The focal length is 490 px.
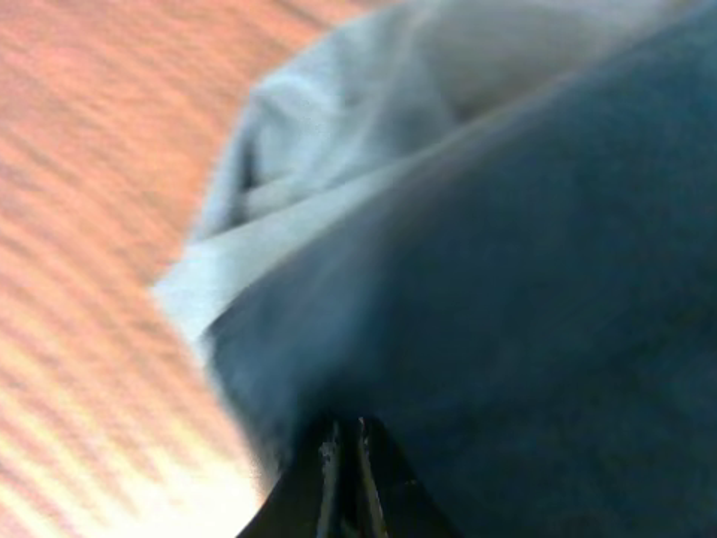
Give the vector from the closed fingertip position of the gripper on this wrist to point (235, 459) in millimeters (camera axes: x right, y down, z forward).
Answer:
(-32, 20, 41)

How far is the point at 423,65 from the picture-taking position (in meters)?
0.166

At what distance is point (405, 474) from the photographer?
0.233 ft

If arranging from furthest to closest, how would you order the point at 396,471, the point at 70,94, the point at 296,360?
1. the point at 70,94
2. the point at 296,360
3. the point at 396,471

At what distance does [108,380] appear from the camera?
139 mm

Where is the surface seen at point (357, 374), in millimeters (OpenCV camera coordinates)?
(0, 31, 145)

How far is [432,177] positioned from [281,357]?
72 millimetres

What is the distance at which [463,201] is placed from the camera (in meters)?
0.153

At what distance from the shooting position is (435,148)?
157 millimetres

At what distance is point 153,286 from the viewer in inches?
5.79

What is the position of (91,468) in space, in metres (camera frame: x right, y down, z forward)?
(-0.074, 0.056, 0.133)

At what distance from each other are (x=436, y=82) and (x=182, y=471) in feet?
0.475

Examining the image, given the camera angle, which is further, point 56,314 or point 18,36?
point 18,36

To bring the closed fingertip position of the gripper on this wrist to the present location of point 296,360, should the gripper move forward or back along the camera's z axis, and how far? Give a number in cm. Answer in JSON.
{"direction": "forward", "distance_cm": 4.7}

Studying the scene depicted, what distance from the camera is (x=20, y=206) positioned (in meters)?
0.151

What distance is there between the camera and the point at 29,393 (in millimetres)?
136

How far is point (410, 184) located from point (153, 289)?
86 mm

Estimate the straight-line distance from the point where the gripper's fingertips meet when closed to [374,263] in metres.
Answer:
0.064

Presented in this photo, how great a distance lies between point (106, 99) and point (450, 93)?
11.7cm

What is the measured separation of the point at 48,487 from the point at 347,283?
0.101 meters

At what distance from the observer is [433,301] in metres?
0.150

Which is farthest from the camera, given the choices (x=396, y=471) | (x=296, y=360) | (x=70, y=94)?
(x=70, y=94)

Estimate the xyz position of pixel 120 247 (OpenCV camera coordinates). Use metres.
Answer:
(-0.075, -0.007, 0.150)

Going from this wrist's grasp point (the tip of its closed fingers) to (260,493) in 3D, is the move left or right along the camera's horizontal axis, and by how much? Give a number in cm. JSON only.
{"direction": "left", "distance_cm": 2.4}

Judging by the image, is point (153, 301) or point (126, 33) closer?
point (153, 301)

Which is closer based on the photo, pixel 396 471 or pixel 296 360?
pixel 396 471

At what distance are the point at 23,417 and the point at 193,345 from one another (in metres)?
0.051
